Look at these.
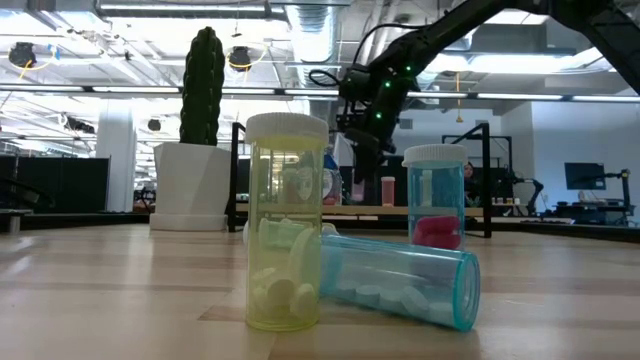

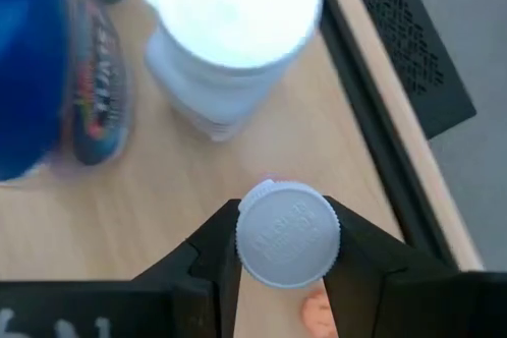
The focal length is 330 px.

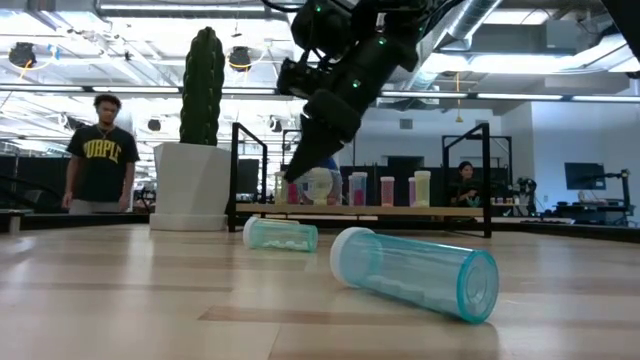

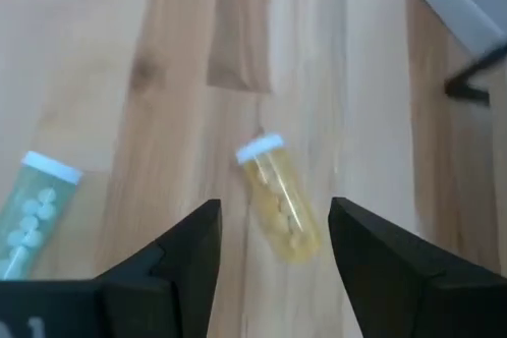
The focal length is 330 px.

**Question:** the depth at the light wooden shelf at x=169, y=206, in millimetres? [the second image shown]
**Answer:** 153 mm.

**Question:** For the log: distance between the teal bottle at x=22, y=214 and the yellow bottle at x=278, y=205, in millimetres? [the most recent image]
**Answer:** 127 mm.

